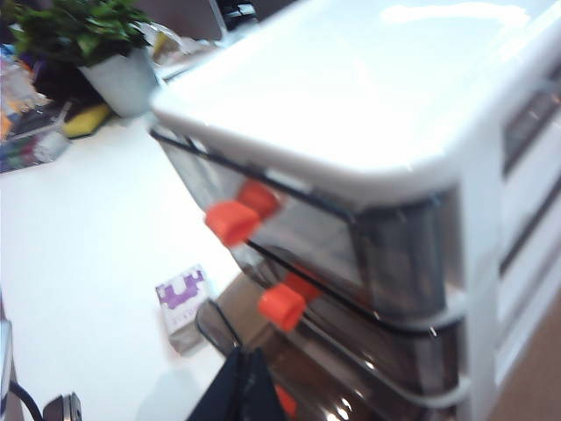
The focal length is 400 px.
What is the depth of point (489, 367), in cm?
15.5
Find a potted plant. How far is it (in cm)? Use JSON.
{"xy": [122, 79], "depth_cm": 85.5}
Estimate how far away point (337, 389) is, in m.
0.21
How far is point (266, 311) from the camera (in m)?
0.17
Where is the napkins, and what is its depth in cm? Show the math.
Position in the image: (181, 303)
Edge pixels: (178, 274), (196, 345)
Apparent span = sqrt((196 - 178)^2 + (345 - 274)^2) = 73 px
Actual span: about 7.4 cm
Distance from the camera = focal length * actual span / apparent span = 400 * 7.4 / 73 = 40.5 cm
